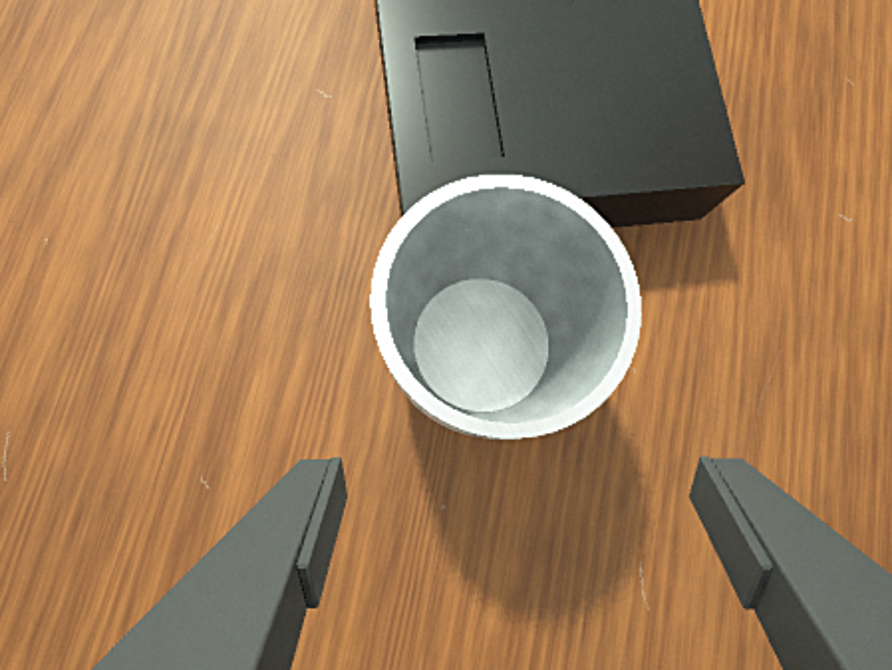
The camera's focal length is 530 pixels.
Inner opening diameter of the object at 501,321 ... 0.085 meters
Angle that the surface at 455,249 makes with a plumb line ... 9 degrees
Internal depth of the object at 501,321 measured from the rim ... 0.075 meters
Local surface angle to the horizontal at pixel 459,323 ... 0 degrees
